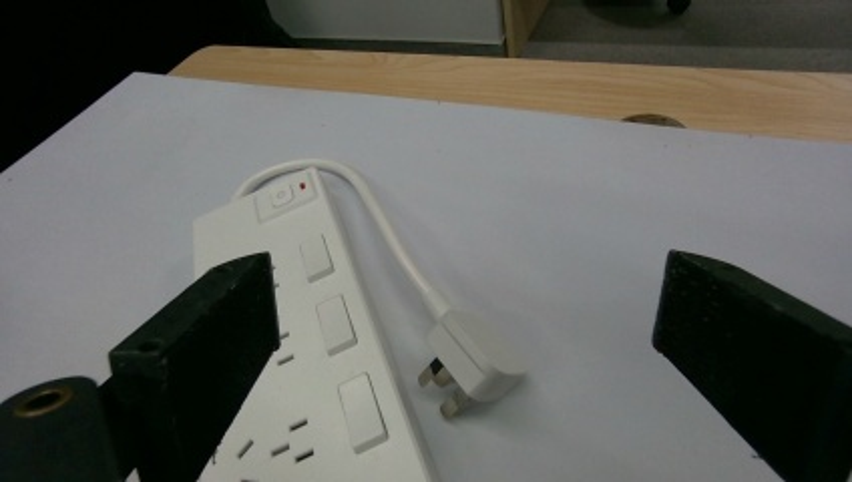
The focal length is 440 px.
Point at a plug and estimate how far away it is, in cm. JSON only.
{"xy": [477, 364], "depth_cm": 16.4}
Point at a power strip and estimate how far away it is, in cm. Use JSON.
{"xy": [324, 426], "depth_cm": 17.3}
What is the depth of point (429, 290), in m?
0.201
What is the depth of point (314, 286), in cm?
21.9
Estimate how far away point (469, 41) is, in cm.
142.9
